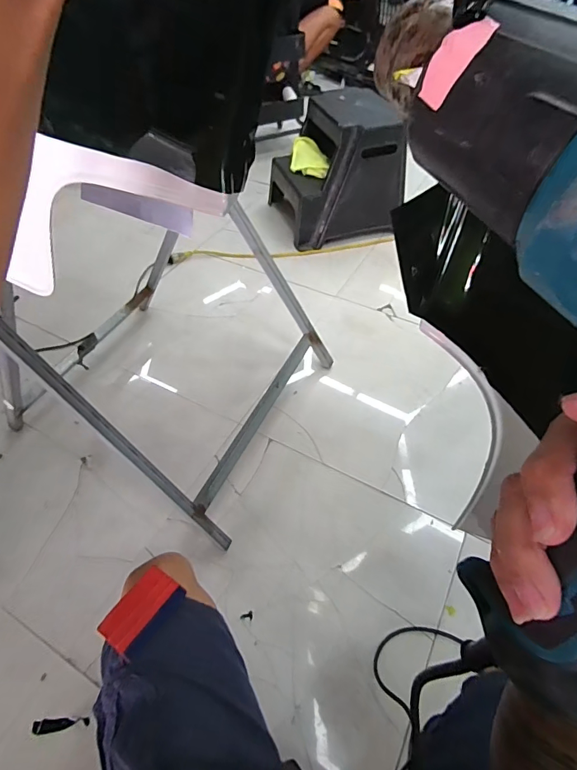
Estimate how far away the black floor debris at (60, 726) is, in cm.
71.7
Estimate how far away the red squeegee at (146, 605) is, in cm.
55.5
